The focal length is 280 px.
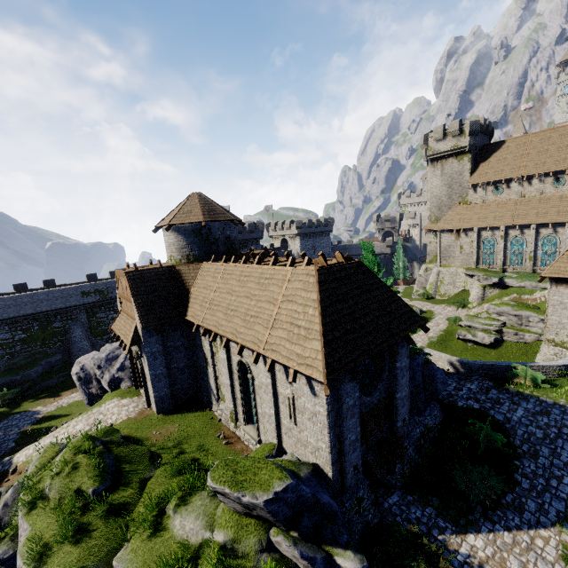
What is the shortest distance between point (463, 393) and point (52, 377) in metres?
40.8

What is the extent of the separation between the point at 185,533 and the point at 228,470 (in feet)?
9.25

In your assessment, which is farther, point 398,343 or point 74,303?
point 74,303

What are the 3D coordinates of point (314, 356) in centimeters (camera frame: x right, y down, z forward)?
(105, 247, 971)

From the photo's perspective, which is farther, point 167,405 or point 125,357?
point 125,357

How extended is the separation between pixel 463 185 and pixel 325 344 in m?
43.7

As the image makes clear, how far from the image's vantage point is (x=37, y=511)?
37.8 feet

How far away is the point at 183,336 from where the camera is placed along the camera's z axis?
18781 millimetres

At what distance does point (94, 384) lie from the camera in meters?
22.9

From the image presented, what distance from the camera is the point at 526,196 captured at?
36.6m

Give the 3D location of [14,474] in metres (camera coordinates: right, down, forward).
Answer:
(-16.21, 11.46, 17.09)

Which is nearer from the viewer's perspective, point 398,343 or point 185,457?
point 398,343

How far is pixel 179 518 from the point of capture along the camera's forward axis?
33.0 ft

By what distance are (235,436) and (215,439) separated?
1.11 m

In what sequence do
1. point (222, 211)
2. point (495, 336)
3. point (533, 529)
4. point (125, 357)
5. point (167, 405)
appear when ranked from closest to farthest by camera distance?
1. point (533, 529)
2. point (167, 405)
3. point (222, 211)
4. point (125, 357)
5. point (495, 336)

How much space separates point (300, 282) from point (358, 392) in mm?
4794

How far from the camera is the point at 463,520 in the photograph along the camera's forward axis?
1180 cm

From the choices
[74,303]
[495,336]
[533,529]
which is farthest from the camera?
[74,303]

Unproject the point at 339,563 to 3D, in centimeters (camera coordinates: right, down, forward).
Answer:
(172, 868, 883)

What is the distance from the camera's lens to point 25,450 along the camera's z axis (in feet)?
61.1

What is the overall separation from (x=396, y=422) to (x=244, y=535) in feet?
25.9

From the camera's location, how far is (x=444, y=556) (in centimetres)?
978

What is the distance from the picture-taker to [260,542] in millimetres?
8859
